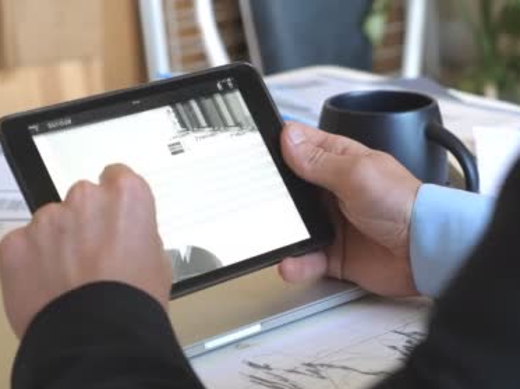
Does the tablet computer measure less than 8 in from side to side? Return a boolean. -> true
Longest visible extent of the black ceramic mug? No need to be exact. -> 5 in
How much distance separates the camera from the black ceramic mug? No need to be exact. -> 46 in
What distance separates the tablet computer from the camera? No need to be exact. -> 42 in
Range to the line graph printout at <310, 367>? No need to be exact. -> 41 in
